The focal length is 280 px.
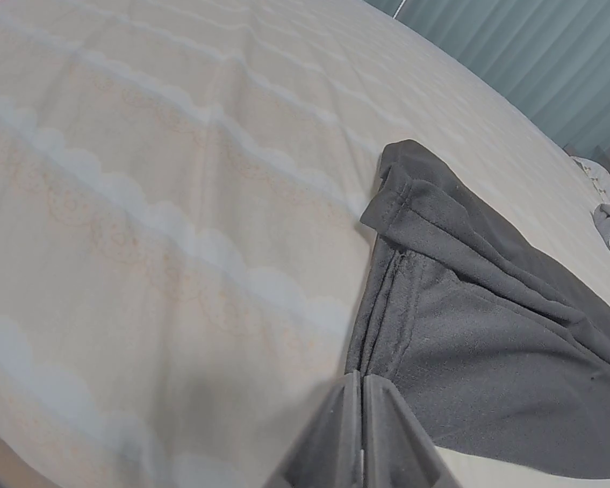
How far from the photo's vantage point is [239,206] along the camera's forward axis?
133 millimetres

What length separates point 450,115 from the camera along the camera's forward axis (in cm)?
36.1

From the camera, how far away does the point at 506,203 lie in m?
0.260

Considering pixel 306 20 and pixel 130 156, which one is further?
pixel 306 20

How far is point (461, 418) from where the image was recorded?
0.104m

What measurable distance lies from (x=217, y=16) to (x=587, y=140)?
2.094 meters

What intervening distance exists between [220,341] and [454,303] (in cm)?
11.6

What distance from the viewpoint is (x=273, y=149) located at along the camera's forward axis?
17.0 centimetres

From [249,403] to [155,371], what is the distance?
0.033 m

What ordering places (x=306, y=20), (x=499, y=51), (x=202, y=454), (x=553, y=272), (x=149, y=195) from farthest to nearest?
(x=499, y=51), (x=306, y=20), (x=553, y=272), (x=149, y=195), (x=202, y=454)

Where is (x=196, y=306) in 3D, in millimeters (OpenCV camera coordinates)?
(-40, 23, 101)

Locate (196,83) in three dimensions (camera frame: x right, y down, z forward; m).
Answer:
(-0.079, -0.109, 0.176)

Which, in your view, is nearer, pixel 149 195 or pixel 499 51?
pixel 149 195

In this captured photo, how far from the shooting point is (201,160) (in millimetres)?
139

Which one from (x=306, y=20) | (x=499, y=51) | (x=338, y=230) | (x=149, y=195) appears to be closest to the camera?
(x=149, y=195)

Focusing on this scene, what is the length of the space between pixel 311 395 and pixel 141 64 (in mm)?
229

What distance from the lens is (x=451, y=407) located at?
0.106 metres

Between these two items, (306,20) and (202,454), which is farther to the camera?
(306,20)

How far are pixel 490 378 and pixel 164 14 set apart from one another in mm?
412

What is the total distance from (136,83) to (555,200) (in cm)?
60.3

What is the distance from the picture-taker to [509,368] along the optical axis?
12.2 cm

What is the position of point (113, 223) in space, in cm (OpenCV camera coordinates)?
(-7.9, -0.8, 10.6)

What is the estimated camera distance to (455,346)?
0.389ft
